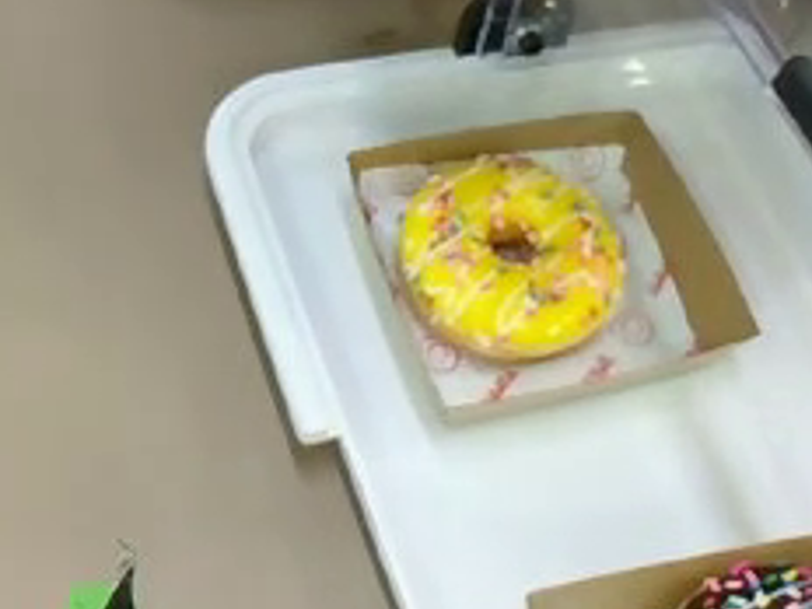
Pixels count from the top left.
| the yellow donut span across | 93mm. |
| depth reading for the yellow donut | 515mm. |
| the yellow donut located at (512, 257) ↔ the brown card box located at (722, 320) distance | 92mm. |
